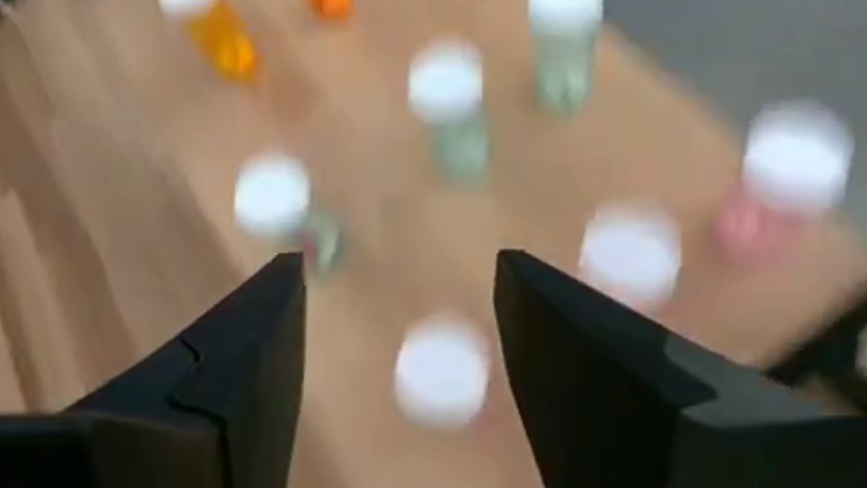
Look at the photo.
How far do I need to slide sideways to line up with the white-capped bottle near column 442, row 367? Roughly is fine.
right 16 mm
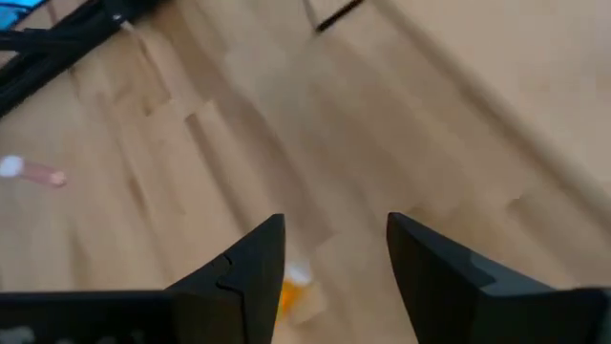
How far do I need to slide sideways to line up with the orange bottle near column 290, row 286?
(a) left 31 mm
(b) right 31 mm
a
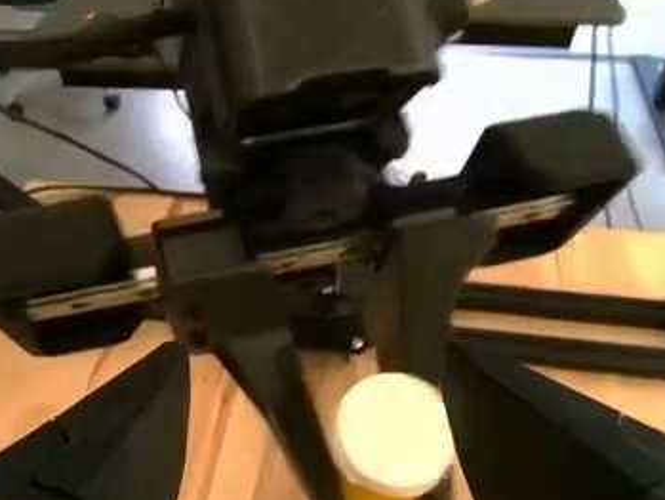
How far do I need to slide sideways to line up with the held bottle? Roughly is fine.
right 15 mm
